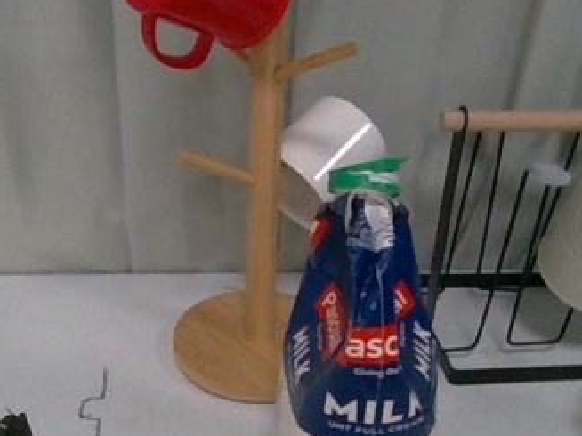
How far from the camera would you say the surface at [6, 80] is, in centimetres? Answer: 49.9 cm
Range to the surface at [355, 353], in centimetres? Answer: 26.6 cm
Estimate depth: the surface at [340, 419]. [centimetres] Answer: 28.4 cm
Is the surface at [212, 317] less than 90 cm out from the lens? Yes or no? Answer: yes
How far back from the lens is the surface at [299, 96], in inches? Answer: 20.8 in
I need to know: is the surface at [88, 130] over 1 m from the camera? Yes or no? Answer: no
